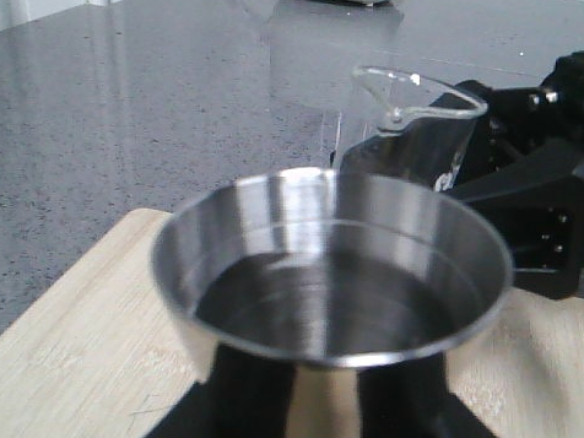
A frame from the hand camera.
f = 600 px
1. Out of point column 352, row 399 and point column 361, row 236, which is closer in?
point column 352, row 399
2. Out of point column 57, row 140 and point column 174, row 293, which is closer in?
point column 174, row 293
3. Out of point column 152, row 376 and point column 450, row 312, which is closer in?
point column 450, row 312
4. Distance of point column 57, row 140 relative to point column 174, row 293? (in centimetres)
about 39.2 cm
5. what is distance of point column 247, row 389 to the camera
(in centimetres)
about 7.3 cm
